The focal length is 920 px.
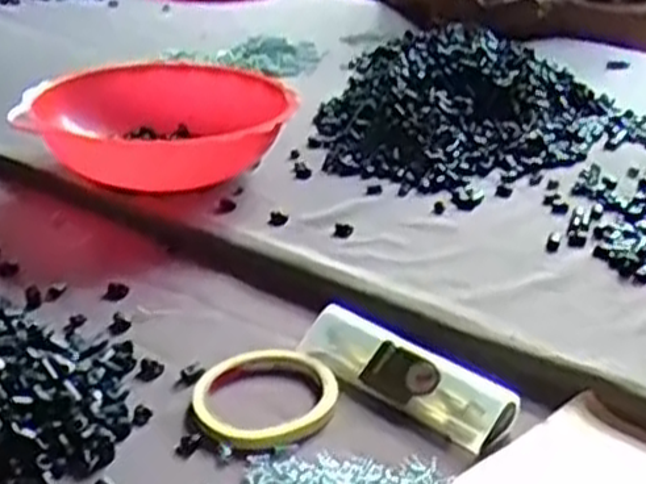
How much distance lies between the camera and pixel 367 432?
569 mm

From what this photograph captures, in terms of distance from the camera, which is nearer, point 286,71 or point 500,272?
point 500,272

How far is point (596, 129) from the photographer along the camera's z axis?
1077mm

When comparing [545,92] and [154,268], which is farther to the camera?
[545,92]

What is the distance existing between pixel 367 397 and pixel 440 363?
2.06 inches

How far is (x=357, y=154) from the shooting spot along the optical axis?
956 mm

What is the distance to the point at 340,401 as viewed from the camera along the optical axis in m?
0.59

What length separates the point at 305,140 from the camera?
1.00 meters

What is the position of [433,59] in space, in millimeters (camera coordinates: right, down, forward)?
(132, -218, 1098)

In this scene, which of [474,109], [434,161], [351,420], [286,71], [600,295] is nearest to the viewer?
[351,420]

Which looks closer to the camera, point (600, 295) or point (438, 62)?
point (600, 295)

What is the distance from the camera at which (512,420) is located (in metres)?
0.58

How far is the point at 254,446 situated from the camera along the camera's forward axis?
1.827 ft

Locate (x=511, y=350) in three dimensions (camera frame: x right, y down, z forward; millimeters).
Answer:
(130, 75, 633)

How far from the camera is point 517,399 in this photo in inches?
22.25

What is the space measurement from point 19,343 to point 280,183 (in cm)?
36.8

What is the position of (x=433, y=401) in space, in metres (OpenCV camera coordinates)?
(0.070, 0.102, 0.585)

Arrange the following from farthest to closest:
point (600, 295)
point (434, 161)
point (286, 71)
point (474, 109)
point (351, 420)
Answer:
point (286, 71) → point (474, 109) → point (434, 161) → point (600, 295) → point (351, 420)

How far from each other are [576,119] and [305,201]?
41.3 centimetres

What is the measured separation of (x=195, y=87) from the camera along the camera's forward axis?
0.97 metres

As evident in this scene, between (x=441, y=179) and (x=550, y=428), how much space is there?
0.39 meters

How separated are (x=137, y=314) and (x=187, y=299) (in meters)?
0.05

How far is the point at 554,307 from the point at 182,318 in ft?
0.91
